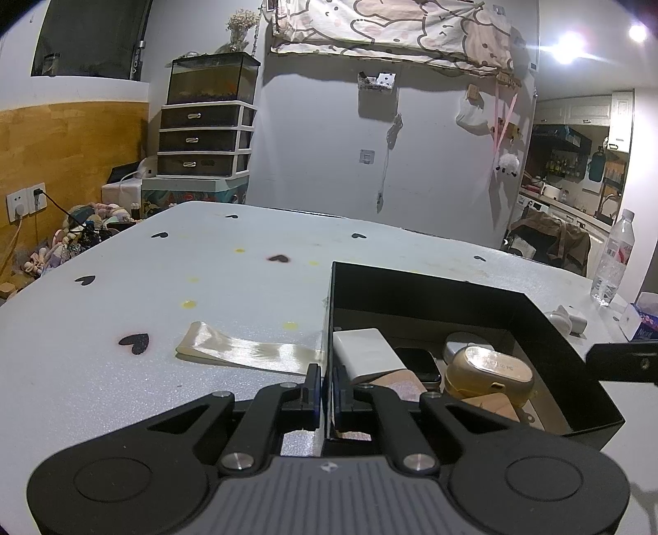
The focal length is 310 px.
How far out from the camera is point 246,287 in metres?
0.332

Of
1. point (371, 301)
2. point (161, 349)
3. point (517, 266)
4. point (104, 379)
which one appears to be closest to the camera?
point (104, 379)

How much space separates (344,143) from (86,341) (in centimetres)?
110.3

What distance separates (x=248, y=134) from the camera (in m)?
1.013

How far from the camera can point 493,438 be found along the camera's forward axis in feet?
0.203

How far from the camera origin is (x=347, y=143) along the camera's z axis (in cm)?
106.5

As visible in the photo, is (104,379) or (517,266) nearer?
(104,379)

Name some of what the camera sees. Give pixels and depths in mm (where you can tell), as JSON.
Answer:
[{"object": "black box", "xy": [552, 332], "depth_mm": 209}, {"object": "water bottle", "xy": [613, 264]}]

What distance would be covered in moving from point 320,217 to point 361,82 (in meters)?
0.700

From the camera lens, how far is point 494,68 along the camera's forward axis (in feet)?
2.558

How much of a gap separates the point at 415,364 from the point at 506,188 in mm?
1169

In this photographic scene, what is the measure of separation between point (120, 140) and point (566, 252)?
6.337 feet

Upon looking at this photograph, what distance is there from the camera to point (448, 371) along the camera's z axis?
0.698 ft

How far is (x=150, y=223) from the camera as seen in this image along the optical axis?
48.7cm

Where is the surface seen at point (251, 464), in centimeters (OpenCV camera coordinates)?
(-1.6, 3.4, 5.7)

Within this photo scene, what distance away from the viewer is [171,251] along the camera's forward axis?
390 mm

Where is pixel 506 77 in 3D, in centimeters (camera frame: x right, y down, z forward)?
(67.6, -85.0, 78.8)

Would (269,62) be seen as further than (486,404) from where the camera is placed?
Yes
